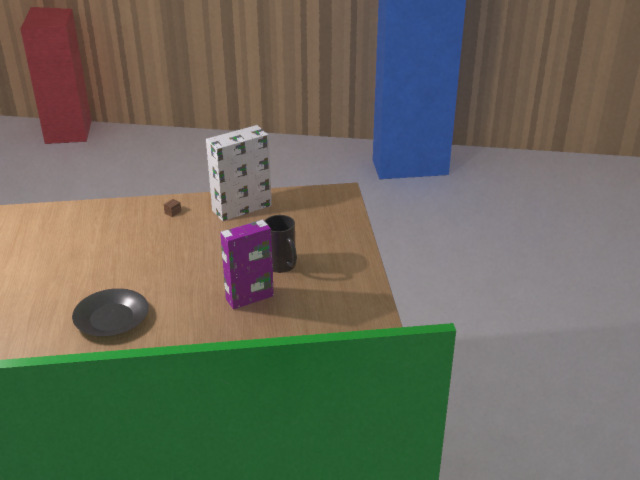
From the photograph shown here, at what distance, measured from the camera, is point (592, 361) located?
119.06 inches

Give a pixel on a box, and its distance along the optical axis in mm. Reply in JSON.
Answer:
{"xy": [247, 264], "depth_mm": 1797}

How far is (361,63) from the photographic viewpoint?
165.87 inches

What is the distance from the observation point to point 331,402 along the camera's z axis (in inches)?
56.79

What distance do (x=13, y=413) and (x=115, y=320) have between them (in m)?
0.457

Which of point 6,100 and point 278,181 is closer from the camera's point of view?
point 278,181

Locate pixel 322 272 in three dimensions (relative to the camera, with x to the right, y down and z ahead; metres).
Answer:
(0.006, 0.076, 1.956)

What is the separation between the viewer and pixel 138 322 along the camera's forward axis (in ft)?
5.839

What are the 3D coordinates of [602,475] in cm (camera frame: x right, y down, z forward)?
(87.8, 73.2, 259.8)

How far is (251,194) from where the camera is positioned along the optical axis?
2.143 m

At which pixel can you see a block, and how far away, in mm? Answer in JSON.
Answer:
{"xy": [172, 207], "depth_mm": 2140}

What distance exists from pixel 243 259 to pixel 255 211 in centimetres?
40.8

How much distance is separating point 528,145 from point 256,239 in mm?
2876

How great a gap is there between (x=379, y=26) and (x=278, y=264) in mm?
2160

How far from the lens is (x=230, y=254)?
1.760 m

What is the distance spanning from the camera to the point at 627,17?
3897 mm

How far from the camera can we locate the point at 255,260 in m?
1.802

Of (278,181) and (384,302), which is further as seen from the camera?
(278,181)

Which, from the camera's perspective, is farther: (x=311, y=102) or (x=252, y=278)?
(x=311, y=102)
